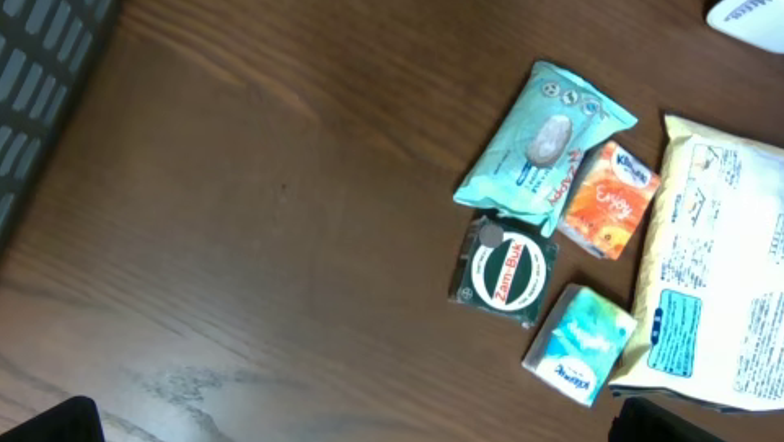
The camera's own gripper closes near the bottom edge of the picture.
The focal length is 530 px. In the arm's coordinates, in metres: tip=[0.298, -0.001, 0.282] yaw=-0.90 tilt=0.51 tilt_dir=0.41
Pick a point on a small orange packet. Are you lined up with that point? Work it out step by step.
Small orange packet: at (615, 191)
Spot straight below the gripper: (293, 302)
Gap right in the image: about 0.228 m
Gap up in the image: about 0.082 m
Image right, in the arm's axes = (cos(yaw), sin(yaw)) = (cos(-0.90), sin(-0.90)) = (0.622, -0.783)
Image up, in the arm's axes = (-sin(yaw), cos(yaw)) = (0.783, 0.622)
Move = gap right * image right + gap up * image up = 0.228 * (0.622, -0.783) + 0.082 * (0.783, 0.622) = (0.206, -0.128) m
Goal = tip + move = (0.298, -0.001) + (0.206, -0.128) = (0.504, -0.129) m
Distance to move = sqrt(0.206^2 + (-0.128)^2) = 0.243 m
Lined up (within 0.02 m)? 0.243 >= 0.02, so no
